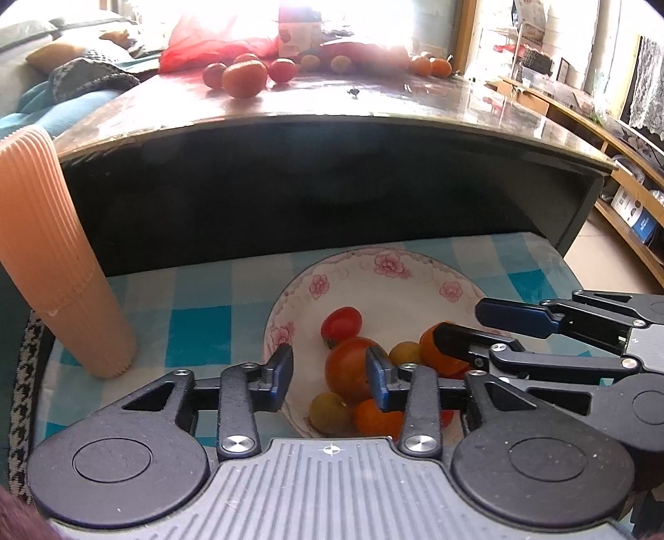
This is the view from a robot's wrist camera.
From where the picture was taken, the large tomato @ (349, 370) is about 179 mm away.
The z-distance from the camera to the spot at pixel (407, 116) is 200 mm.
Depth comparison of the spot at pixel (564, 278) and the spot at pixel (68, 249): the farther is the spot at pixel (564, 278).
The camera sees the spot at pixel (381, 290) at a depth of 264 mm.
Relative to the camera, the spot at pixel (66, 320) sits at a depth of 140 mm.
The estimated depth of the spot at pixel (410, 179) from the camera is 253 mm.
